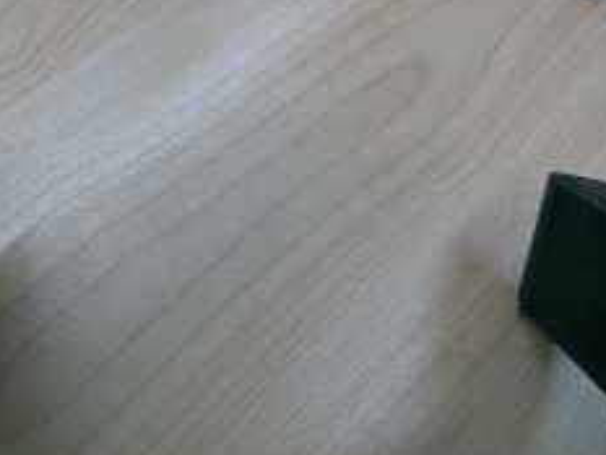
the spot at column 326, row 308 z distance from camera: 98 mm.
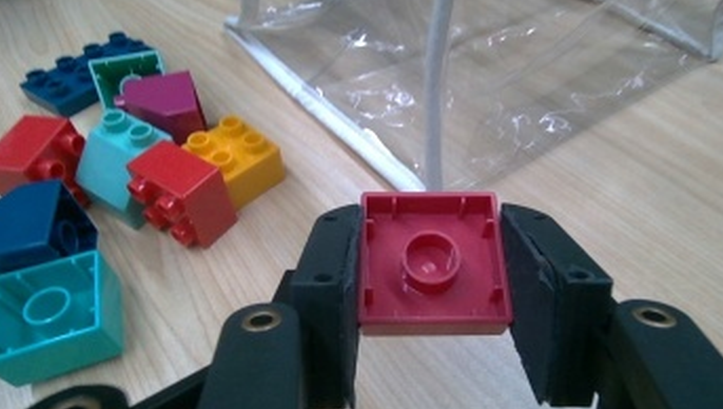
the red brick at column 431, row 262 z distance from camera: 96 mm.
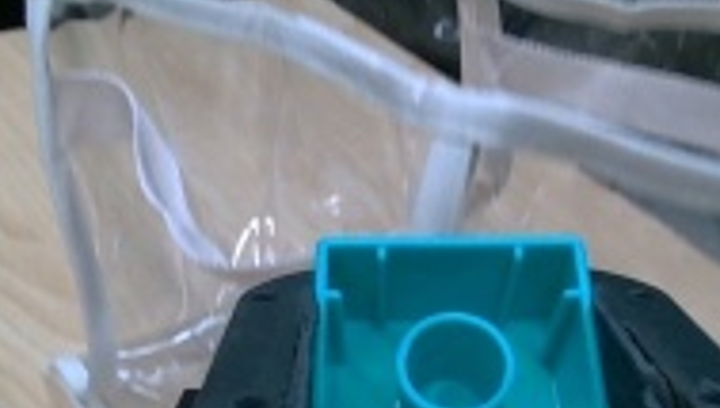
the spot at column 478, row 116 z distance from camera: 170 mm.
